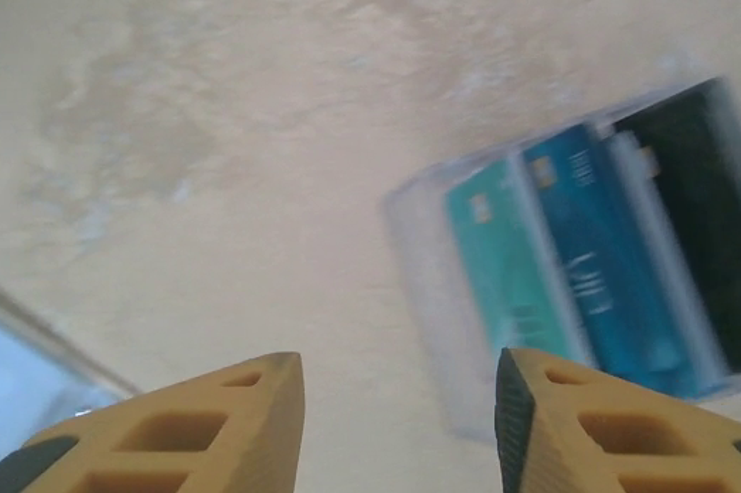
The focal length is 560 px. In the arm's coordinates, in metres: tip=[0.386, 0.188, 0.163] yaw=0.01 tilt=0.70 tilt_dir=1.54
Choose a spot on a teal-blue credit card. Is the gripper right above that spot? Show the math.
Teal-blue credit card: pixel (503, 262)
Spot straight below the gripper: (394, 335)
Offset right in the picture ≈ 0.041 m
Offset up in the picture ≈ 0.028 m
Picture right, in the arm's axes = (cos(yaw), sin(yaw)) = (cos(0.01), sin(0.01)) = (1.000, 0.010)
Picture up, in the arm's axes = (-sin(yaw), cos(yaw)) = (-0.010, 1.000)
Move = offset right × picture right + offset up × picture up = 0.041 × (1.000, 0.010) + 0.028 × (-0.010, 1.000) = (0.041, 0.028) m
New position = tip + move = (0.386, 0.188) + (0.041, 0.028) = (0.427, 0.216) m
Distance to move = √(0.041² + 0.028²) = 0.050 m
Lined up (within 0.02 m)? 0.050 ≥ 0.02, so no
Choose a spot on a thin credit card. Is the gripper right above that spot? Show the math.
Thin credit card: pixel (635, 340)
Spot straight below the gripper: (394, 335)
Offset right in the picture ≈ 0.080 m
Offset up in the picture ≈ 0.000 m
Picture right, in the arm's axes = (cos(yaw), sin(yaw)) = (cos(0.01), sin(0.01)) = (1.000, 0.010)
Picture up, in the arm's axes = (-sin(yaw), cos(yaw)) = (-0.010, 1.000)
Move = offset right × picture right + offset up × picture up = 0.080 × (1.000, 0.010) + 0.000 × (-0.010, 1.000) = (0.080, 0.001) m
New position = tip + move = (0.386, 0.188) + (0.080, 0.001) = (0.466, 0.189) m
Distance to move = √(0.080² + 0.001²) = 0.080 m
Lined up (within 0.02 m)? 0.080 ≥ 0.02, so no
